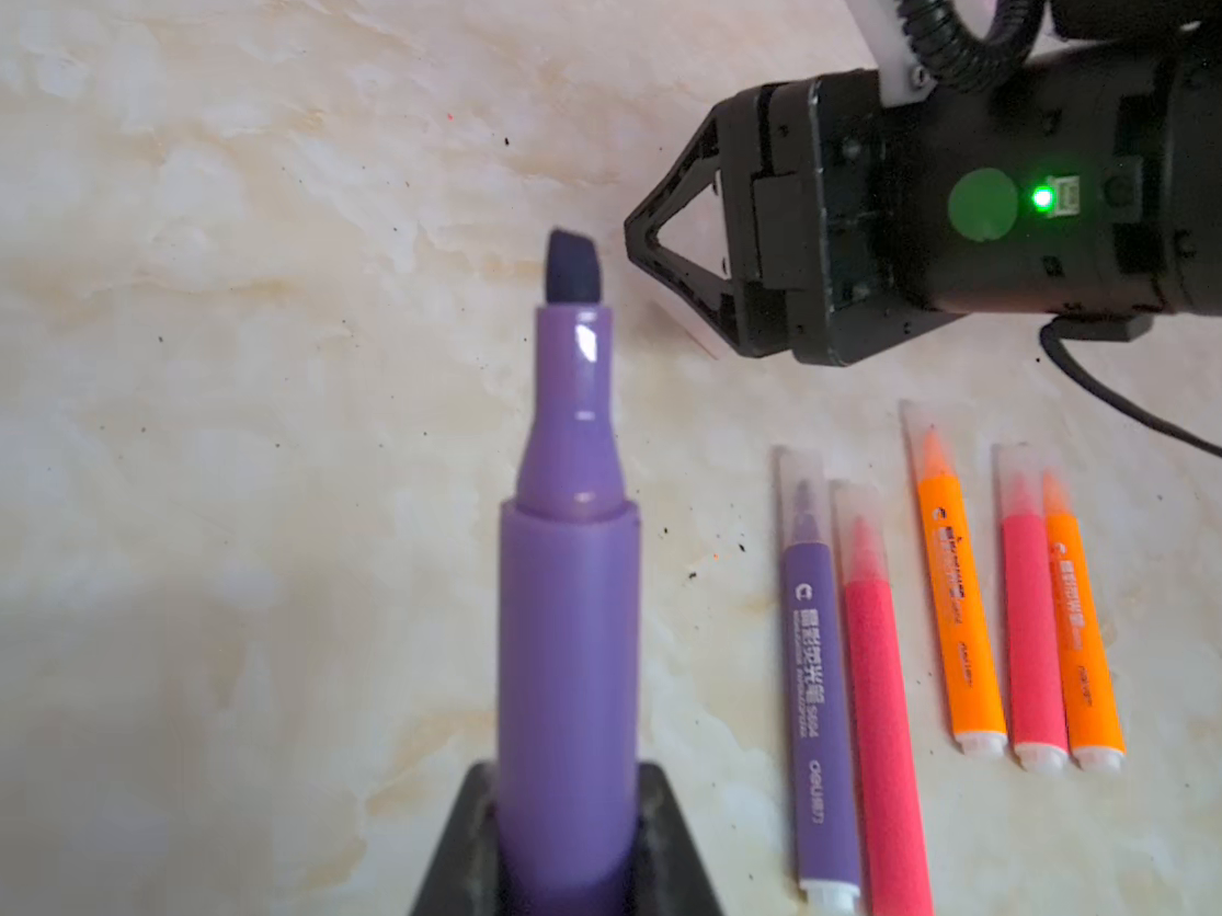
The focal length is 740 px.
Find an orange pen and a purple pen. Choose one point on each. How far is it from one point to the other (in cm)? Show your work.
Orange pen: pixel (949, 553), depth ≈ 27.8 cm
Purple pen: pixel (569, 521), depth ≈ 6.9 cm
Gap across the image ≈ 15.4 cm
Depth gap = 27.8 - 6.9 = 20.9 cm
Total distance = √(gap across the image² + depth gap²) = √(15.4² + 20.9²) = 26.0 cm
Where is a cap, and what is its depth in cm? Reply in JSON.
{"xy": [802, 484], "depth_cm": 26.8}
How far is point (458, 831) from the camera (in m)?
0.071
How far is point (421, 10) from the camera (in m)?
0.322
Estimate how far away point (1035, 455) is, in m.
0.346
